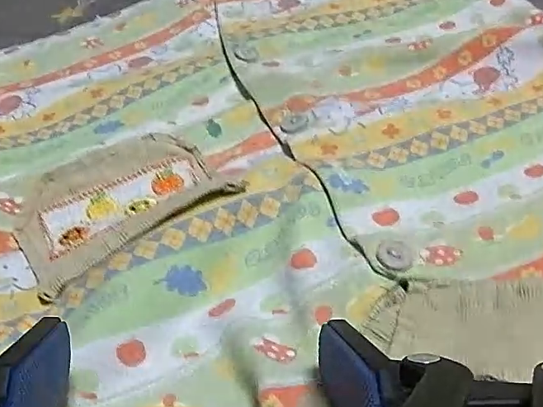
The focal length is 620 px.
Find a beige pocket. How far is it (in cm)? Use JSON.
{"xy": [82, 211], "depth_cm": 24.2}
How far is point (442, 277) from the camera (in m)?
0.18
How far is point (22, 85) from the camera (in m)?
0.33
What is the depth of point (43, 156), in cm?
27.7
